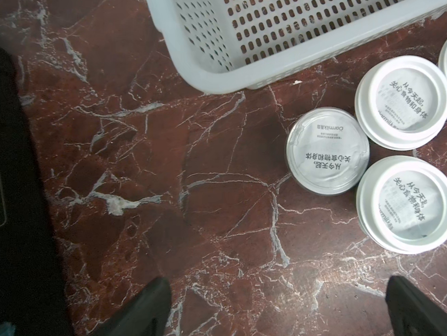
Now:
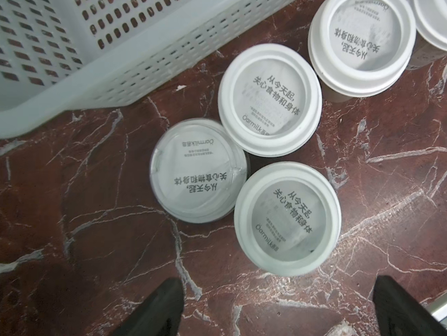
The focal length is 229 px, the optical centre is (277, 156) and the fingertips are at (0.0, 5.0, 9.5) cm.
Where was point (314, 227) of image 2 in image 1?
[427, 216]
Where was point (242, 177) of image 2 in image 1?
[364, 162]
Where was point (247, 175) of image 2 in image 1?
[369, 161]
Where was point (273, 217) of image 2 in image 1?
[391, 200]
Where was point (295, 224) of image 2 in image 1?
[411, 210]
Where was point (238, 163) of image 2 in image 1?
[364, 150]
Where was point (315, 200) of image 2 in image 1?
[434, 192]
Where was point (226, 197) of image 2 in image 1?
[351, 176]
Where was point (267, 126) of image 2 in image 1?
[398, 123]
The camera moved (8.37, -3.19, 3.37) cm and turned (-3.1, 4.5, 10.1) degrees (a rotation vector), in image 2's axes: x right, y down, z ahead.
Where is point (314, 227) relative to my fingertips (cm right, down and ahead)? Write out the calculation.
Same point in image 1: (427, 216)
Lens distortion: small
Corrected for the turn = (427, 216) rotated by (3.1, -4.5, -10.1) degrees = (408, 176)
Disparity in x = 408 − 314 = 94 px
Pixels from centre = 408 − 277 = 131 px
Depth = (focal length × move right − pixels from centre × move ahead) ÷ disparity = (229 × 8.37 − 131 × 3.37) ÷ 94 = (1916.73 − 441.47) ÷ 94 = 1475.26 ÷ 94 = 15.7 cm
Right of the camera ≈ 2.5 cm
Down from the camera ≈ 4.6 cm
From the fingertips = (right, down, depth) − fingertips = (2.5, 4.6, 15.7) − (0.0, 5.0, 9.5) = (2.5, -0.4, 6.2) cm
Between the fingers? no
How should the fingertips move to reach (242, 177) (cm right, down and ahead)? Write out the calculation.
Same point in image 1: (364, 162)
Lens distortion: small
Corrected for the turn = (364, 162) rotated by (3.1, -4.5, -10.1) degrees = (343, 136)
Disparity in x = 343 − 242 = 101 px
Pixels from centre = 343 − 277 = 66 px
Depth = (focal length × move right − pixels from centre × move ahead) ÷ disparity = (229 × 8.37 − 66 × 3.37) ÷ 101 = (1916.73 − 222.42) ÷ 101 = 1694.31 ÷ 101 = 16.8 cm
Right of the camera = (x − centre x) × depth ÷ focal length = (242 − 277) × 16.8 ÷ 229 = -2.6 cm
Down from the camera = (y − centre y) × depth ÷ focal length = (177 − 156) × 16.8 ÷ 229 = 1.5 cm
From the fingertips = (right, down, depth) − fingertips = (-2.6, 1.5, 16.8) − (0.0, 5.0, 9.5) = (-2.6, -3.5, 7.3) cm
Between the fingers? no
